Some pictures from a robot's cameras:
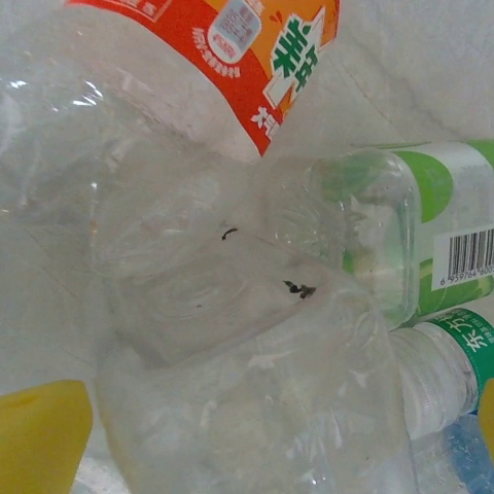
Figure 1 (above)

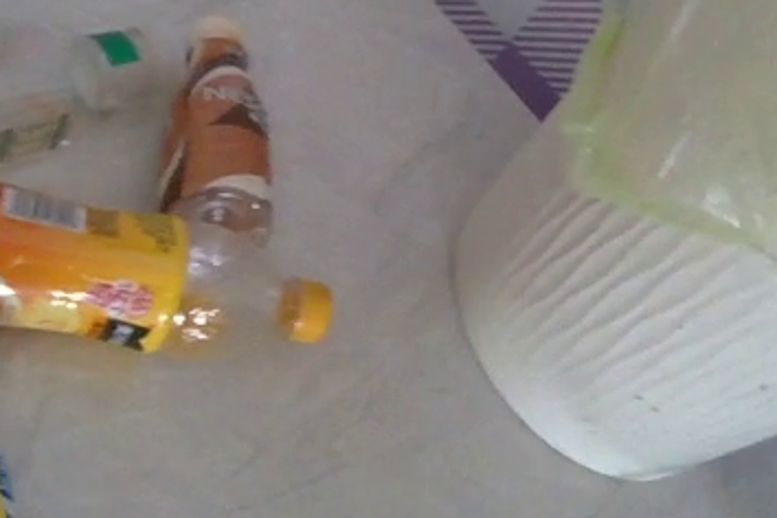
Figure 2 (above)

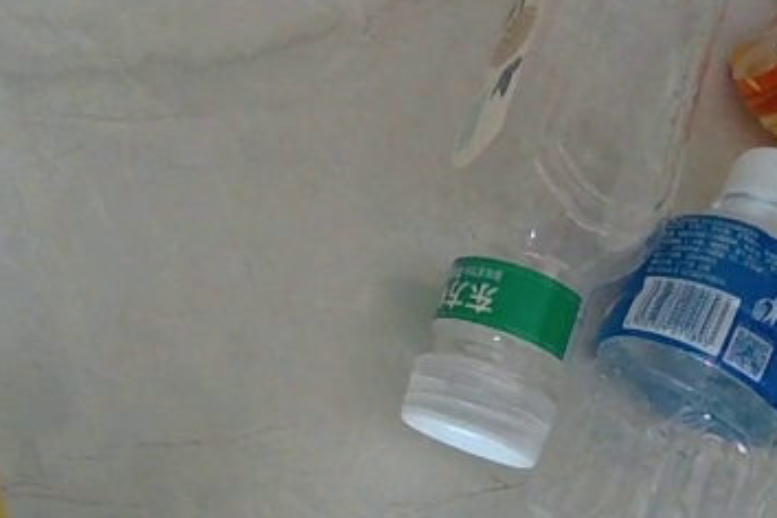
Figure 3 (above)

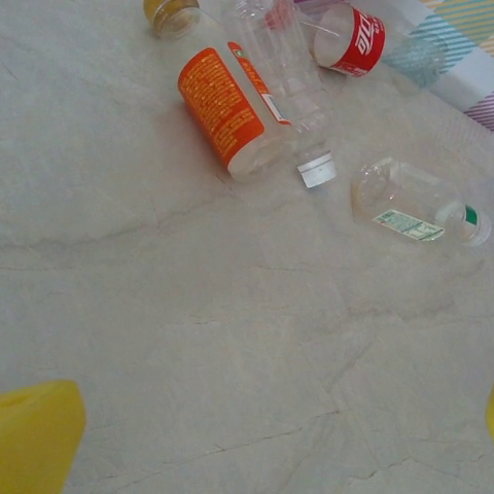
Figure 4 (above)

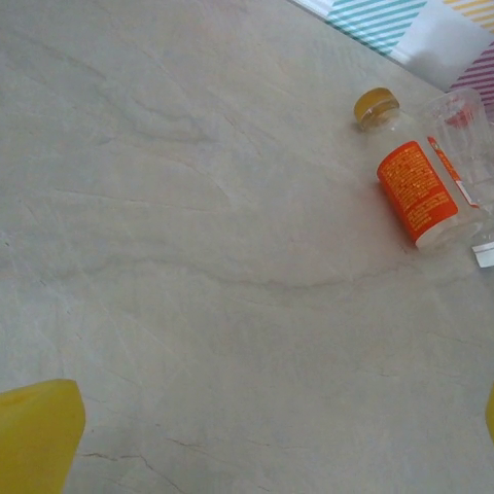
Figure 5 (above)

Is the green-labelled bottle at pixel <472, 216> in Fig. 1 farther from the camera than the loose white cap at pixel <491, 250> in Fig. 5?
No.
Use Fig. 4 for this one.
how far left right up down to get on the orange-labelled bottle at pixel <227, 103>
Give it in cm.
Left: 3.7 centimetres, up: 4.0 centimetres.
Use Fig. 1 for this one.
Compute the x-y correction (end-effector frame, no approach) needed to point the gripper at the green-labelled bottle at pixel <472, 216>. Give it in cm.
Right: 5.6 centimetres, up: 2.8 centimetres.
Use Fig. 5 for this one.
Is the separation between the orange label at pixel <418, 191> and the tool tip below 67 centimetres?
Yes.
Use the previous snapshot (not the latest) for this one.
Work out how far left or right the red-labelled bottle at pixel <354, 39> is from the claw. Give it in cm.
Right: 7.3 centimetres.
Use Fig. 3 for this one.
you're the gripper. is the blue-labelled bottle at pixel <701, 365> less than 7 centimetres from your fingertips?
No.
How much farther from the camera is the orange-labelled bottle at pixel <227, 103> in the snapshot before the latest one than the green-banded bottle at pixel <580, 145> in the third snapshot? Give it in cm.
3.8 centimetres.
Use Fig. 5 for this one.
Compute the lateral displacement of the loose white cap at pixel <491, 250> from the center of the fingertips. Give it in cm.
Right: 19.1 centimetres.
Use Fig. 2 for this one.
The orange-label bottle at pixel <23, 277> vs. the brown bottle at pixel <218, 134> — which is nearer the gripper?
The orange-label bottle.
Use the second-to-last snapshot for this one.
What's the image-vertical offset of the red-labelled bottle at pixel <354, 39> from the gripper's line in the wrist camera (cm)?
Up: 8.4 centimetres.
